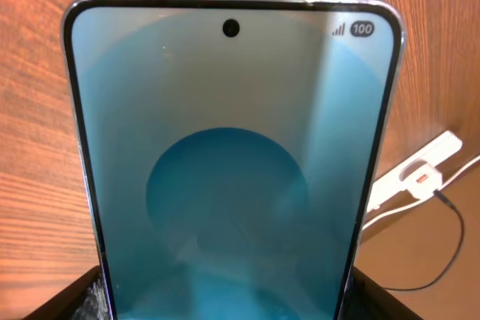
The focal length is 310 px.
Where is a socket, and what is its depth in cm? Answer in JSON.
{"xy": [445, 144], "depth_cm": 46.7}
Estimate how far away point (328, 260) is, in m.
0.083
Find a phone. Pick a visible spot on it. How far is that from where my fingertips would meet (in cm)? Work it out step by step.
Where the fingertips would meet: at (225, 282), depth ~ 9.5 cm
Phone: at (230, 91), depth ~ 6.8 cm
Ahead = object depth - fingertip depth = 6.8 - 9.5 = -2.7 cm
Right of the fingertips ~ 0.1 cm
Down from the fingertips ~ -5.2 cm
Total distance = sqrt(ahead**2 + right**2 + down**2) = sqrt((-2.7)**2 + 0.1**2 + (-5.2)**2) = 5.9 cm
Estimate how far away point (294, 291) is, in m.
0.087
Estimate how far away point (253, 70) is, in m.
0.066
